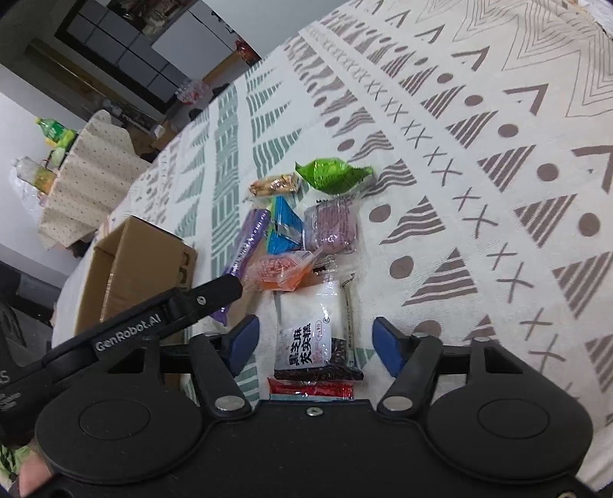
Edge to edge, the green foil sweet seen at [333, 177] spans 3 cm.
The physical length of the green foil sweet seen at [333, 177] comes to roughly 5 cm.
The straight-line distance between the box seen at [139, 261] and the patterned bedspread seen at [477, 109] is 34 cm.
